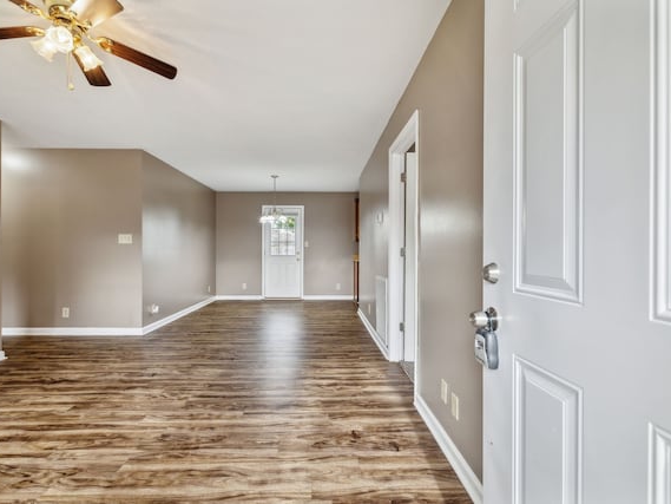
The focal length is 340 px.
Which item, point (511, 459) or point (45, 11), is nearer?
point (511, 459)

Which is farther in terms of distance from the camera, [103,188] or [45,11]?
[103,188]

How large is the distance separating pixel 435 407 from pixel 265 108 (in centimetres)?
273

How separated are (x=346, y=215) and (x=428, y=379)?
578 cm

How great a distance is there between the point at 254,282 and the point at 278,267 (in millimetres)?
661

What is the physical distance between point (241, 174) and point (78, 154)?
2.26 metres

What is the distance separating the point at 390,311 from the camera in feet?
10.7

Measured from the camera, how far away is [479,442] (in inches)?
58.3

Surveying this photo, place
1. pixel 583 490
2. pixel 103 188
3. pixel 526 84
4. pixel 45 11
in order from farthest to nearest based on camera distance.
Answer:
pixel 103 188, pixel 45 11, pixel 526 84, pixel 583 490

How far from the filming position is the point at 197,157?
470 cm

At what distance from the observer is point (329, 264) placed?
25.0 ft

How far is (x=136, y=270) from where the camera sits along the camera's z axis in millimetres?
4290

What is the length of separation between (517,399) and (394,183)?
8.59 ft

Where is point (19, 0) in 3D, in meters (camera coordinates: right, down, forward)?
(-1.48, -1.17, 1.52)

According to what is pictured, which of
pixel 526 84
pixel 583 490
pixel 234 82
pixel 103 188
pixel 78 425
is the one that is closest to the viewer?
pixel 583 490

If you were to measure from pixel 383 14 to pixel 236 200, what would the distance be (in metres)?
6.22

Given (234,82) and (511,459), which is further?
(234,82)

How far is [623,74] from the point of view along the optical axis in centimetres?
55

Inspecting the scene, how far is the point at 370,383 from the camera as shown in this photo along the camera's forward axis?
9.20ft

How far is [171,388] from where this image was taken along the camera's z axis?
8.67 feet

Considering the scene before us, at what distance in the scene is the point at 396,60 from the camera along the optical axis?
230 cm

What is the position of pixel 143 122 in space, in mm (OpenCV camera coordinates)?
(-1956, -1318, 3362)

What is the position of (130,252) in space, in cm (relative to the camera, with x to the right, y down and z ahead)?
(-266, 0, 428)
